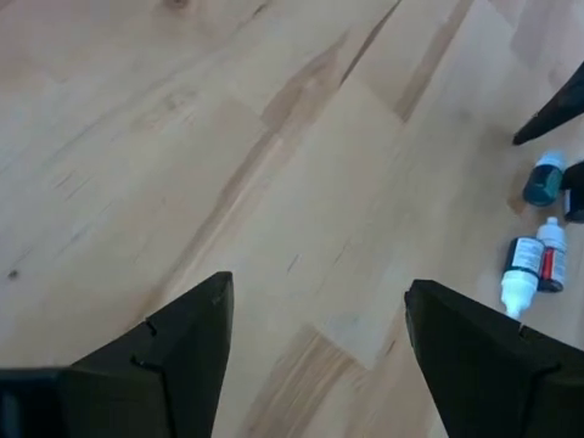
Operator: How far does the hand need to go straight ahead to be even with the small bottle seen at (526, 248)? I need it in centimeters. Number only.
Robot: 11.2
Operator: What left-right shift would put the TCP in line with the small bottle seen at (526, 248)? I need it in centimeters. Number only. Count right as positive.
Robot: +12.8
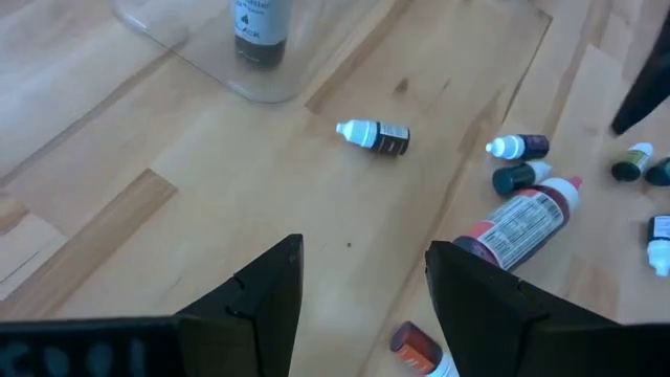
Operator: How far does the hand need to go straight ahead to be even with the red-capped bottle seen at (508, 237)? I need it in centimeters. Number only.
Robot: 8.2
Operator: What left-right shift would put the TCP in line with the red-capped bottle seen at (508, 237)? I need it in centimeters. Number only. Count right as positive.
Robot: +9.0
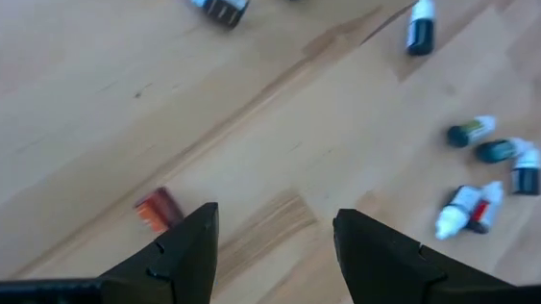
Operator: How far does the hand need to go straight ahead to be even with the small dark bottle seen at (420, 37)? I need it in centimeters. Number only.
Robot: 16.3
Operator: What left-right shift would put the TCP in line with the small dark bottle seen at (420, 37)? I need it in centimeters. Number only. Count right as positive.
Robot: +12.1
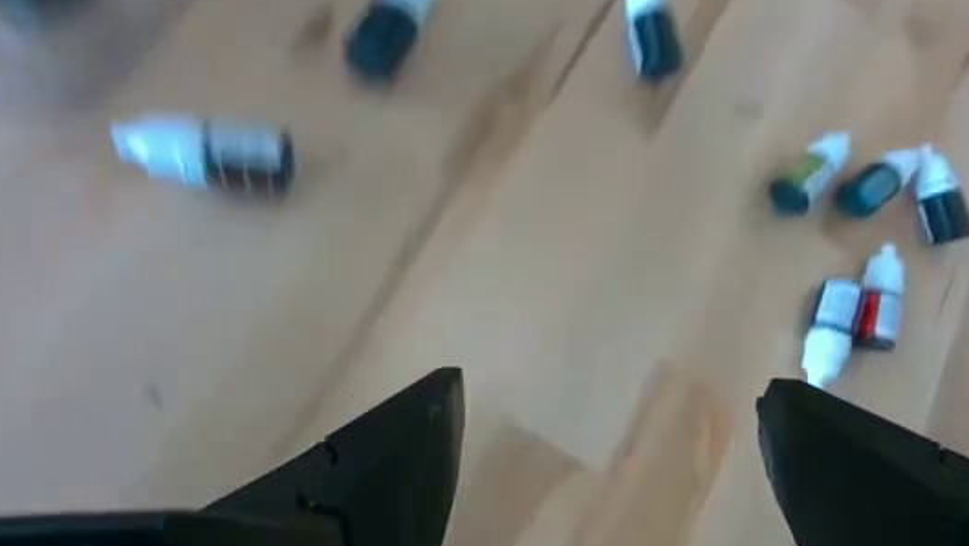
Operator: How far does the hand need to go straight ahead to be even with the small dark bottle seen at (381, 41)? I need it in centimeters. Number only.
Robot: 12.4
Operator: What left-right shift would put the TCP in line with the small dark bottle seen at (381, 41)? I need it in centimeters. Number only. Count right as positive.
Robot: -7.3
